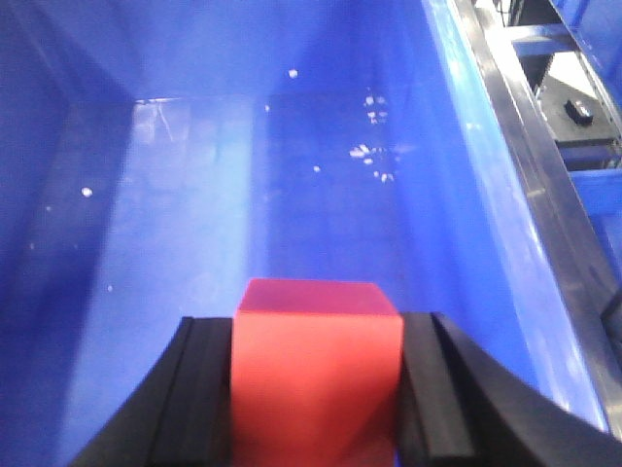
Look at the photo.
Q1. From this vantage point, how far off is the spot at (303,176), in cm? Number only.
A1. 43.8

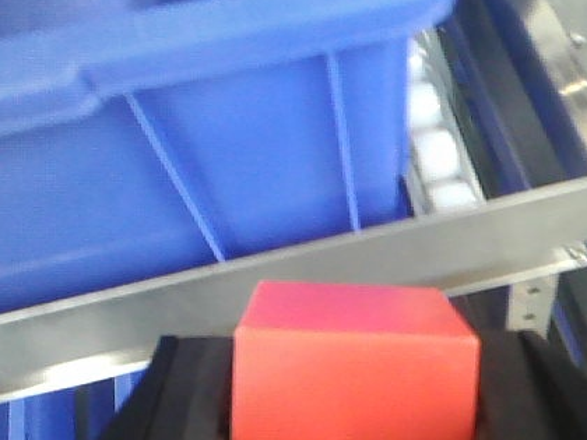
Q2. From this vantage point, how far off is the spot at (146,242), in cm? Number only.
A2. 32.2

